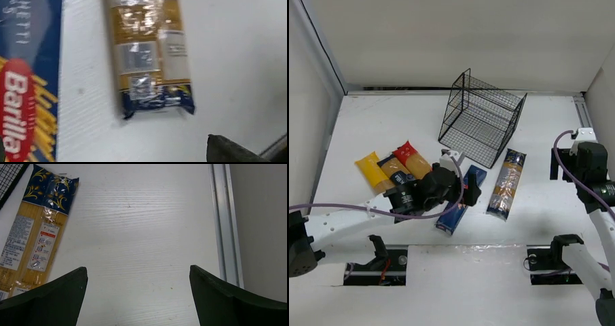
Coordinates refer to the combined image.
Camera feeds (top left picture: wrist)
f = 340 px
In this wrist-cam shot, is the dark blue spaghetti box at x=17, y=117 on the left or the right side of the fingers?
Should be left.
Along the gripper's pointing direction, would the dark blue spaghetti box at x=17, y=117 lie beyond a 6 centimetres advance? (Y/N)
Y.
